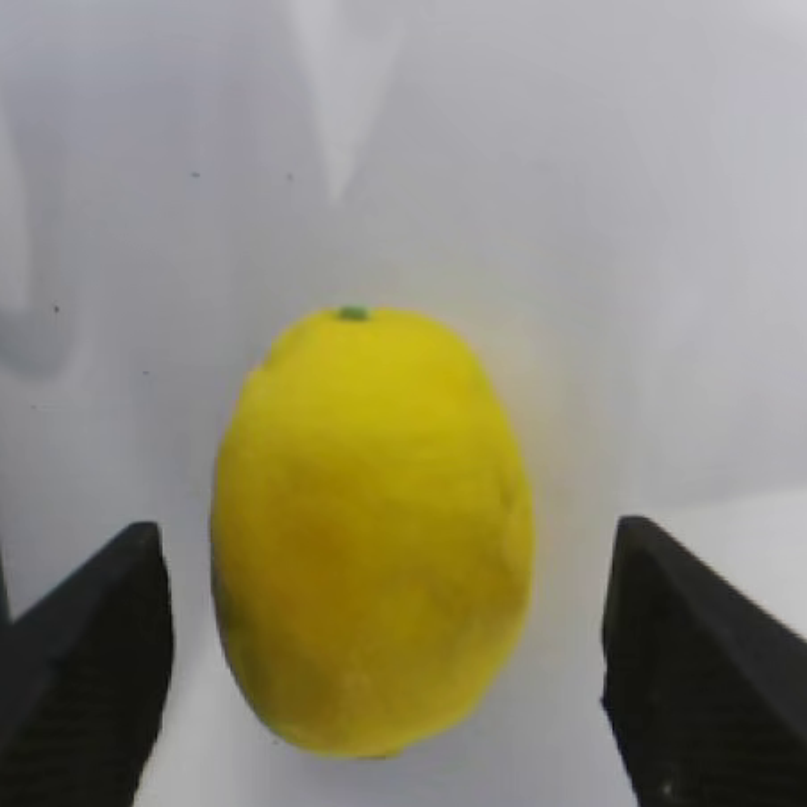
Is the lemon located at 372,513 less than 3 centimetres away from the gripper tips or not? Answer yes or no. Yes.
